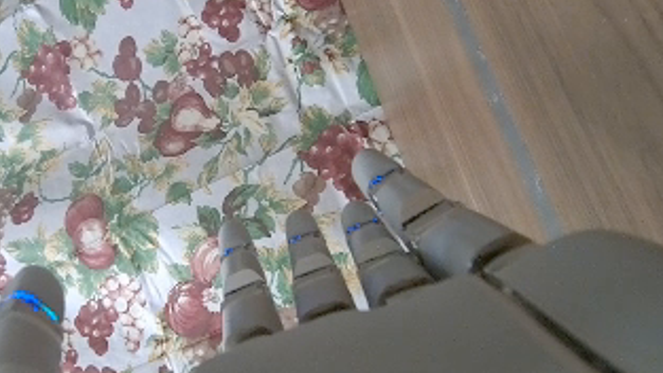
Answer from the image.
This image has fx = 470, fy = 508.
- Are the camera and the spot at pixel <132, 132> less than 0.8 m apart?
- yes
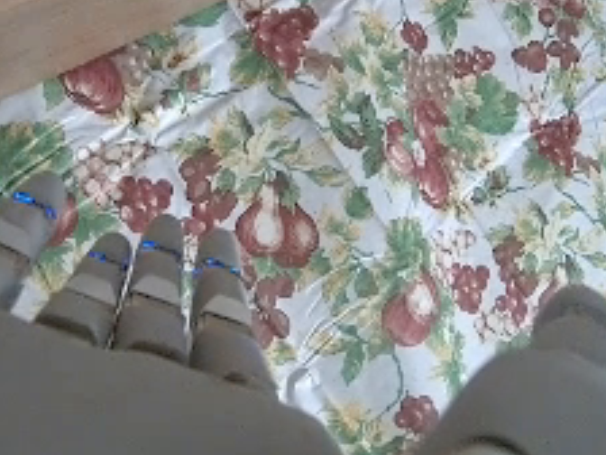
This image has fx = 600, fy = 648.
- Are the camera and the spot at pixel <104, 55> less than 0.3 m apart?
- no
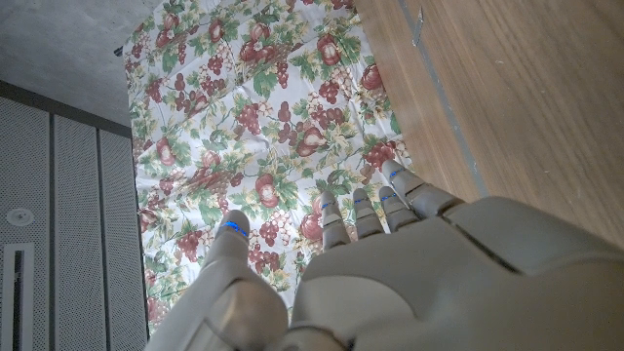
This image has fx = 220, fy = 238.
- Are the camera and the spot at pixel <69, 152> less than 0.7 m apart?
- no
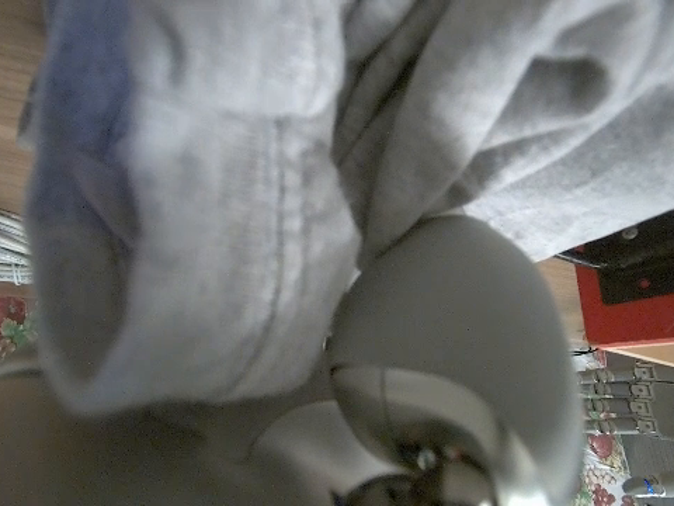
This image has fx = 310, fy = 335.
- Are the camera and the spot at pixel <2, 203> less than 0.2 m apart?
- no
